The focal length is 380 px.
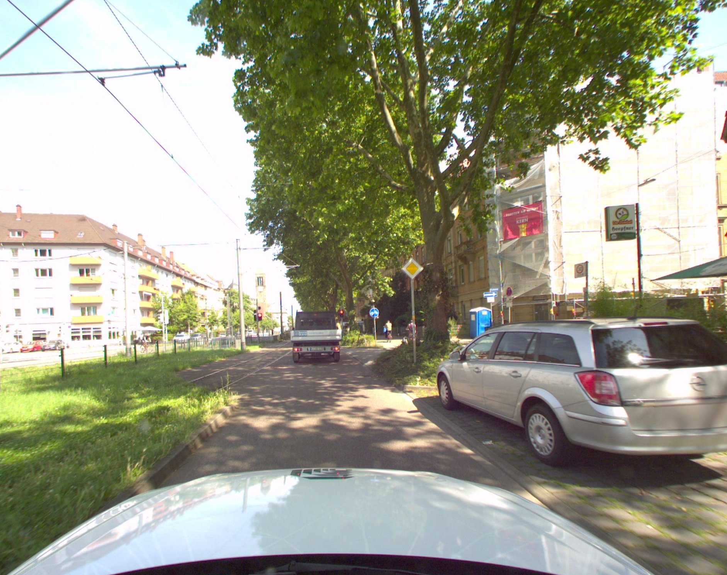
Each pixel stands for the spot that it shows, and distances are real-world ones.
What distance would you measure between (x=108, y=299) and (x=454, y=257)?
164 feet

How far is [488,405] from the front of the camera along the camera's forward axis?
523 centimetres

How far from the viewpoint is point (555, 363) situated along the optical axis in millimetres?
4120

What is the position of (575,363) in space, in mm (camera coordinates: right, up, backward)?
(1945, -710, -3742)

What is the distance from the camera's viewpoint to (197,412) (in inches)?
232

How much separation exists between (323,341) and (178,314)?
48.1 meters

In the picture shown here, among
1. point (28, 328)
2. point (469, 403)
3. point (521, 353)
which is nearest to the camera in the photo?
point (521, 353)

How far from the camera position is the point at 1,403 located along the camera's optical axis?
22.9ft

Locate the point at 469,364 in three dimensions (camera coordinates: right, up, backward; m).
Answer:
(1.54, -1.16, -5.78)

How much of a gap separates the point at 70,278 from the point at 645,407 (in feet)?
212

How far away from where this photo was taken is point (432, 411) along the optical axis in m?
6.44

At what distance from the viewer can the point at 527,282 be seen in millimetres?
27515

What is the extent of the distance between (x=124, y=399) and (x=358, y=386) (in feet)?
17.7

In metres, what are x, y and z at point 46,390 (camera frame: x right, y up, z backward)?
(-8.40, -2.66, -8.74)

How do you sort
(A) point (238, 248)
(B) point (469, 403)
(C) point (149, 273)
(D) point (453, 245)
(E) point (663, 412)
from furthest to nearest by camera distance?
1. (C) point (149, 273)
2. (D) point (453, 245)
3. (A) point (238, 248)
4. (B) point (469, 403)
5. (E) point (663, 412)

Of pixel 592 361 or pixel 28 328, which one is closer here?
pixel 592 361

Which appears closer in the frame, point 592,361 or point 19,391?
point 592,361

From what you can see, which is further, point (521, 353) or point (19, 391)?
point (19, 391)

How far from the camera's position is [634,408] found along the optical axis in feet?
11.4

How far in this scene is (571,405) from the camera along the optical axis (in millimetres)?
3750

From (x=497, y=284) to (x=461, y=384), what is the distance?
2392 centimetres

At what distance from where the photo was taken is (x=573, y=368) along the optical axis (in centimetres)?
381

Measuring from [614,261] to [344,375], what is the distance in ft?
82.1
